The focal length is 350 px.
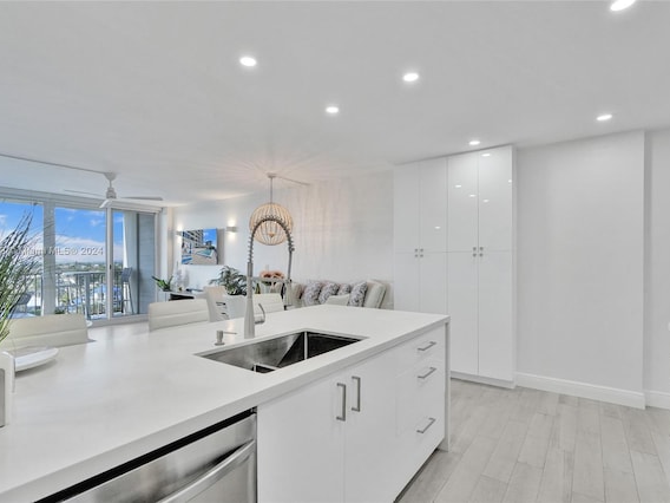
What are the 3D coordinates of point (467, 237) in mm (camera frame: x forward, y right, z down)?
(3810, 1416, -145)

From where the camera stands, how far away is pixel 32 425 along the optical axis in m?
0.78

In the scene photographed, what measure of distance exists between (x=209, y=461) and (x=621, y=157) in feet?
13.3

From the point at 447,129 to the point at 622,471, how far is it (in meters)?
2.73

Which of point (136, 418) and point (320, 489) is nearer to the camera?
point (136, 418)

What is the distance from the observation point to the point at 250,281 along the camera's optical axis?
5.53 feet

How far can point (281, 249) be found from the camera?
616 cm

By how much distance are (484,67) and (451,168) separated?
71.5 inches

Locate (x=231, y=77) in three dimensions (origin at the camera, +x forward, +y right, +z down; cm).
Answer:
(228, -67, -113)

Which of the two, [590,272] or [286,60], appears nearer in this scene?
[286,60]

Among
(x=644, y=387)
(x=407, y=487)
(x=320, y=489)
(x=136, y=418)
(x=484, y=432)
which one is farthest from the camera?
(x=644, y=387)

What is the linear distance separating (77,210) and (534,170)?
24.9 feet

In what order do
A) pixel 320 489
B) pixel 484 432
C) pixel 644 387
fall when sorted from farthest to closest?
pixel 644 387 → pixel 484 432 → pixel 320 489

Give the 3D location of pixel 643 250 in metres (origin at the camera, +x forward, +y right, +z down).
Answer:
(3.21, 2.76, -0.01)

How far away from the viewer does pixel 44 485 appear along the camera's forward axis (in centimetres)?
61

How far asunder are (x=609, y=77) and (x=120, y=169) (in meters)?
5.10

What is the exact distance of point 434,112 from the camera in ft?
9.28

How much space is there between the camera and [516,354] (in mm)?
3734

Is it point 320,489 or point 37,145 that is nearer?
point 320,489

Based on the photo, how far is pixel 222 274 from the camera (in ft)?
22.1

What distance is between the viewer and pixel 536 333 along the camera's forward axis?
3.70 m

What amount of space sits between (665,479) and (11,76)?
4692 millimetres

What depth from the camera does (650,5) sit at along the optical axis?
1.65 m
